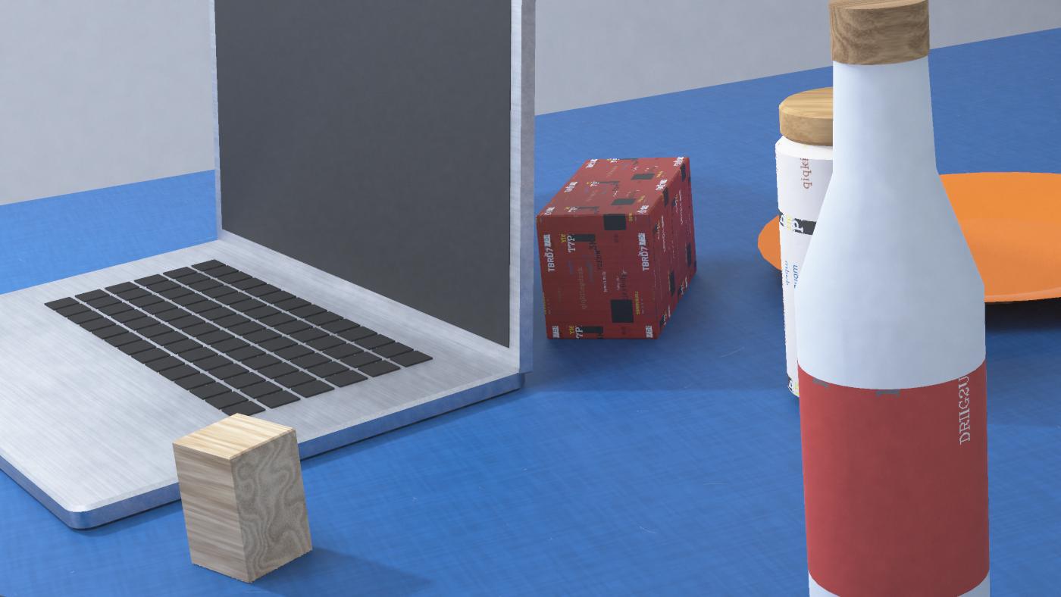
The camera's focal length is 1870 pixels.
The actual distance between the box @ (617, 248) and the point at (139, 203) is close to 0.521m.
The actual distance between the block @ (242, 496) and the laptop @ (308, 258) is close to 0.377m.
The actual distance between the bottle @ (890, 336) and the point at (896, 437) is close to 0.033m.
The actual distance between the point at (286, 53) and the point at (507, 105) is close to 0.236m.
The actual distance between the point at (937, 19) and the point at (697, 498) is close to 3.977m.
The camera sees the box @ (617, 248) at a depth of 0.975m.
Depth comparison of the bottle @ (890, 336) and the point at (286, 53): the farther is the point at (286, 53).
